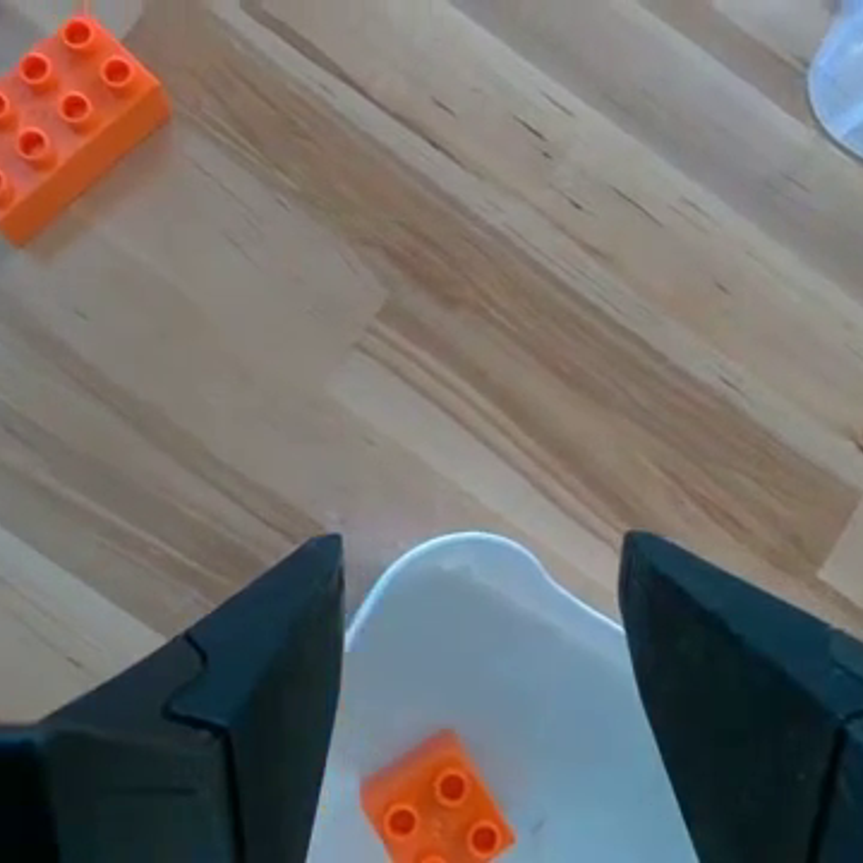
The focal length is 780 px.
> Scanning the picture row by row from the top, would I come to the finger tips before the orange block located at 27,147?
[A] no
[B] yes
[A] no
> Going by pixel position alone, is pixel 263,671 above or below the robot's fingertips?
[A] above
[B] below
[B] below
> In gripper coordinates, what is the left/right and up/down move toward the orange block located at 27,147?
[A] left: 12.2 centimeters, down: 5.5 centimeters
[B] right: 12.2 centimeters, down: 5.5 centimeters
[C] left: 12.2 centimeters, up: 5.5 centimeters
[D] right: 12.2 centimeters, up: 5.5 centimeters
[C] left: 12.2 centimeters, up: 5.5 centimeters
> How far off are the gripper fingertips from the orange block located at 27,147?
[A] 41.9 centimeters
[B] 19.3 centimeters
[B] 19.3 centimeters
